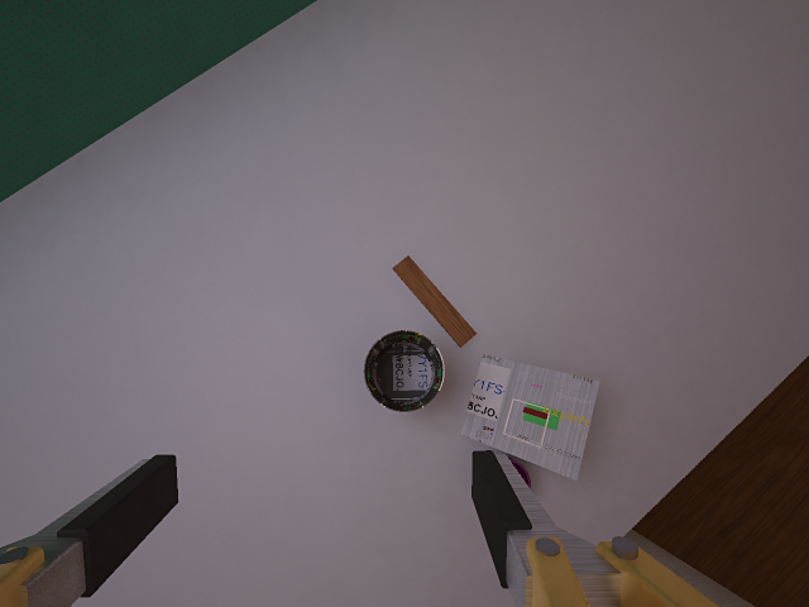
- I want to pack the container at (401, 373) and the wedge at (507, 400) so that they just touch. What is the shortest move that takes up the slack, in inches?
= 2.0
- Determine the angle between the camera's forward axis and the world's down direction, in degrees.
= 12
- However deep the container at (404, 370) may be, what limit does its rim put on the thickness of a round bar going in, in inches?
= 3.1
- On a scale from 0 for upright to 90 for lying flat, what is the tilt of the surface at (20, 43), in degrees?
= 0
